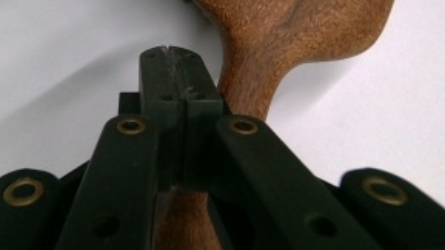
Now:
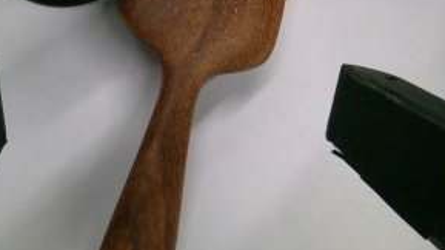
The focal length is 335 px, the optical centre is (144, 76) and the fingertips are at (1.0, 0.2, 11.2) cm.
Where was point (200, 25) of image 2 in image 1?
out of view
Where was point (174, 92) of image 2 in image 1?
[245, 86]
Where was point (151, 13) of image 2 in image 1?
out of view
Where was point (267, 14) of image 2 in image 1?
out of view
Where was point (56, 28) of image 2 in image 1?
out of view
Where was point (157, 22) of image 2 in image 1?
out of view
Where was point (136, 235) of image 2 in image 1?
out of view
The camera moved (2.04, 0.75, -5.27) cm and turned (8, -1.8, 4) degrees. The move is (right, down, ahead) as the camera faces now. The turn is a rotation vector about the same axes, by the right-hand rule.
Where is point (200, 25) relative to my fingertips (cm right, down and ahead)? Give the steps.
Match in image 1: out of view, so can't triangulate
Depth: about 15.2 cm
Right of the camera = (x - centre x) * depth / focal length = (200 - 144) * 15.2 / 335 = 2.5 cm
Down from the camera = (y - centre y) * depth / focal length = (25 - 76) * 15.2 / 335 = -2.3 cm
From the fingertips = (right, down, depth) - fingertips = (2.5, -2.3, 15.2) - (1.0, 0.2, 11.2) = (1.5, -2.5, 4.0) cm
Between the fingers? no
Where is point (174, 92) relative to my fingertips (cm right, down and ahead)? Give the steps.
Match in image 1: (245, 86)
Lens distortion: small
Corrected for the turn = (245, 86) rotated by (-8, 1.8, -4) degrees = (260, 126)
Disparity in x = 260 - 174 = 86 px
Pixels from centre = 260 - 144 = 116 px
Depth = (focal length * move right - pixels from centre * move ahead) / disparity = (335 * 2.04 - 116 * (-5.27)) / 86 = (683.4 - (-611.32)) / 86 = 1294.72 / 86 = 15.1 cm
Right of the camera = (x - centre x) * depth / focal length = (174 - 144) * 15.1 / 335 = 1.4 cm
Down from the camera = (y - centre y) * depth / focal length = (92 - 76) * 15.1 / 335 = 0.7 cm
From the fingertips = (right, down, depth) - fingertips = (1.4, 0.7, 15.1) - (1.0, 0.2, 11.2) = (0.4, 0.5, 3.9) cm
Between the fingers? no
